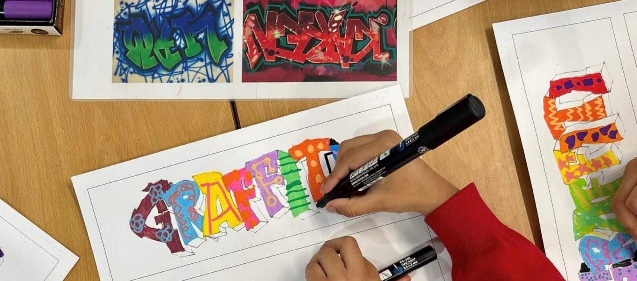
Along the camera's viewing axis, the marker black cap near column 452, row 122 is 50.1 centimeters out.
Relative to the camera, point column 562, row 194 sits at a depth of 68.7 centimeters.
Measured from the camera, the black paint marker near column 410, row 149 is 54.3 centimeters away.
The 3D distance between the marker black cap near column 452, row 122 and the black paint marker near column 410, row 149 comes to 5.3 centimeters.
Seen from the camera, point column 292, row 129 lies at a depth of 69.0 centimeters.
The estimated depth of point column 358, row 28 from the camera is 70.2 centimeters.
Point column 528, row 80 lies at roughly 69.7 centimeters from the camera.
